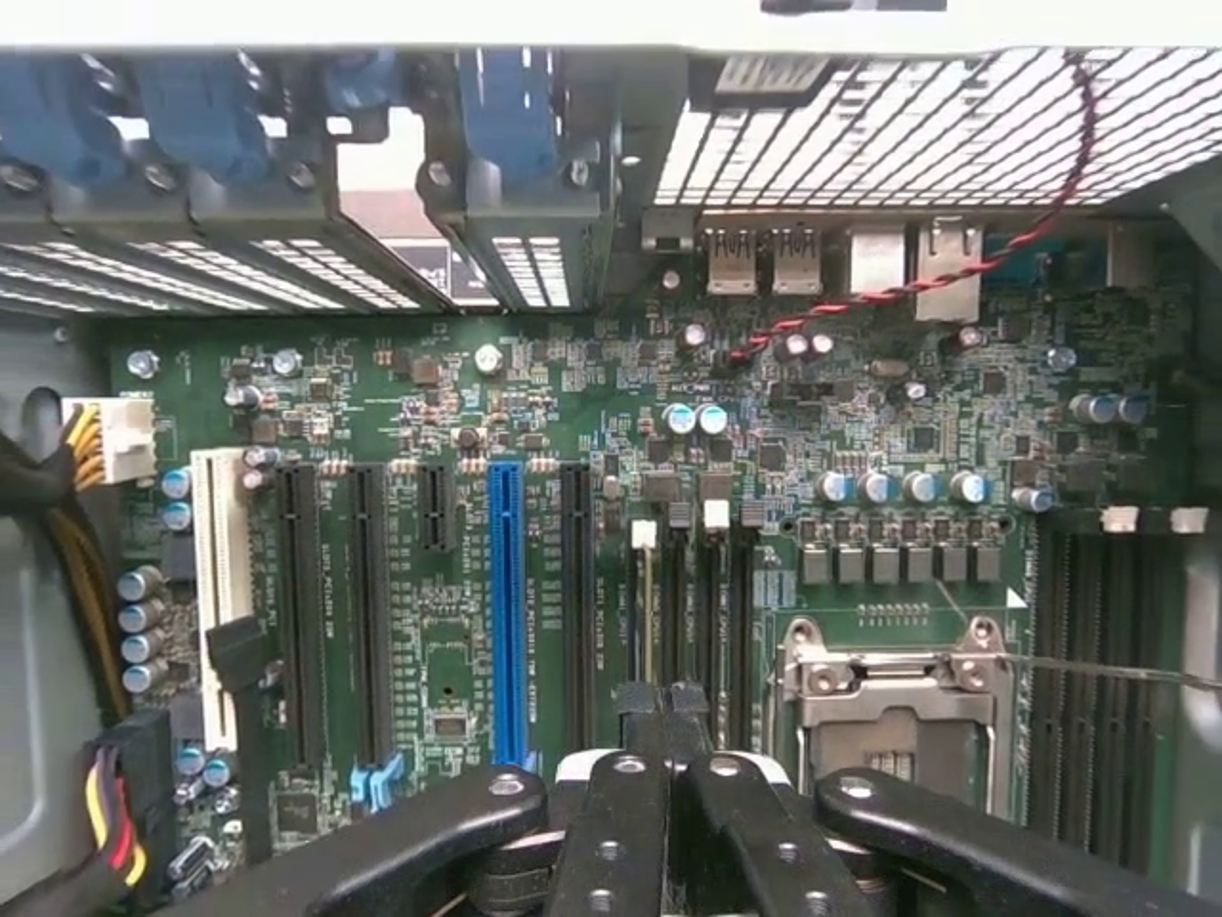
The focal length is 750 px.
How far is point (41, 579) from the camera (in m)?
0.200
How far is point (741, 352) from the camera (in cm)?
20.2
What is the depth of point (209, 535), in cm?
20.9
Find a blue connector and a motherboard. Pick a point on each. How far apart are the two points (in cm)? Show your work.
Blue connector: at (506, 486), depth ≈ 21.6 cm
Motherboard: at (478, 520), depth ≈ 22.4 cm
Gap across the image ≈ 1.4 cm
Depth gap = 22.4 - 21.6 = 0.8 cm
Distance = sqrt(gap across the image^2 + depth gap^2) = sqrt(1.4^2 + 0.8^2) = 1.6 cm
